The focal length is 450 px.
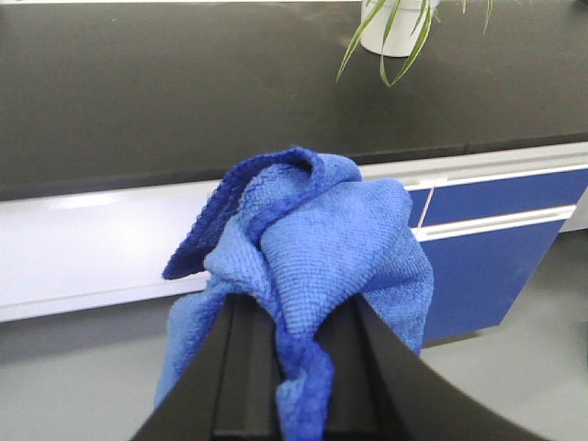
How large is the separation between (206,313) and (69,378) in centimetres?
133.1

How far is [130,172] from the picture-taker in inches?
25.78

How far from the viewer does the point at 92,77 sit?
2.785 feet

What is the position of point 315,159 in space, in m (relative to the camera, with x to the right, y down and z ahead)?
(0.006, -0.013, 0.125)

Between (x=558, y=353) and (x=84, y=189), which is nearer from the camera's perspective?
(x=84, y=189)

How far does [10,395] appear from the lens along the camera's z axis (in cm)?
117.7

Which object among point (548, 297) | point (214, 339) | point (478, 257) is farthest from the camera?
point (548, 297)

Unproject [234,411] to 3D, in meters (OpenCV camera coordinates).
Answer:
(-0.010, 0.033, 0.074)

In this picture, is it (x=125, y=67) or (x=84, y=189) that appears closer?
(x=84, y=189)

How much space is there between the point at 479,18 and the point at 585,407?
1.128 meters

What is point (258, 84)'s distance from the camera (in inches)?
35.02

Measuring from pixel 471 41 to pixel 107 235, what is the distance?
1.066 meters

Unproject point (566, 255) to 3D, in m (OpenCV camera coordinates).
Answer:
(1.036, 0.190, 1.745)

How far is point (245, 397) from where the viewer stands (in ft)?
0.255

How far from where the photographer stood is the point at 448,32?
1191mm

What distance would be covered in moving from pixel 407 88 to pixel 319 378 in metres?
0.911

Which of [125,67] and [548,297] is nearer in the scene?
[125,67]

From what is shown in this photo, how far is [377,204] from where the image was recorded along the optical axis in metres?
0.125

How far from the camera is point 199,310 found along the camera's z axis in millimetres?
114

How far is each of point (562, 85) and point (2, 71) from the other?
1130 mm

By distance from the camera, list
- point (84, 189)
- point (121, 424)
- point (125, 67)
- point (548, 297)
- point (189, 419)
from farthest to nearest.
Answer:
point (548, 297) → point (121, 424) → point (125, 67) → point (84, 189) → point (189, 419)

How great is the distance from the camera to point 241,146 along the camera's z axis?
727mm

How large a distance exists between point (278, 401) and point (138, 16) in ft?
3.874
